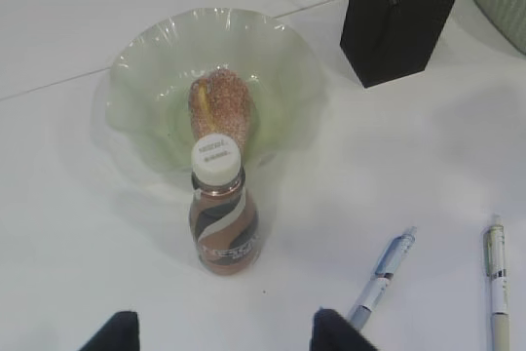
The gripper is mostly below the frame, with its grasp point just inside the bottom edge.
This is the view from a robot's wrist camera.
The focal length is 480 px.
**Question:** How far should the end effector advance along its axis to be level with the coffee bottle?
a. 8.8 in b. 13.9 in
**Answer:** a. 8.8 in

**Question:** How far should the end effector advance along its axis to be level with the blue-grey pen @ (494, 236)?
a. 11.8 in b. 7.1 in
**Answer:** a. 11.8 in

**Question:** How far should the end effector advance along its axis to be level with the pen holder @ (391, 36)?
a. 15.8 in b. 24.7 in c. 10.1 in d. 6.4 in
**Answer:** a. 15.8 in

**Question:** For this frame, decide whether the end effector is aligned with the coffee bottle to within 0.87 in.
a. No b. Yes
**Answer:** a. No

**Question:** What's the left-right separation from the fingertips to the pen holder @ (391, 36)?
a. right 6.5 in b. left 6.5 in
**Answer:** a. right 6.5 in

**Question:** teleop check: sideways distance from claw to the blue-grey pen @ (494, 236)?
a. right 9.7 in b. left 9.7 in
**Answer:** a. right 9.7 in

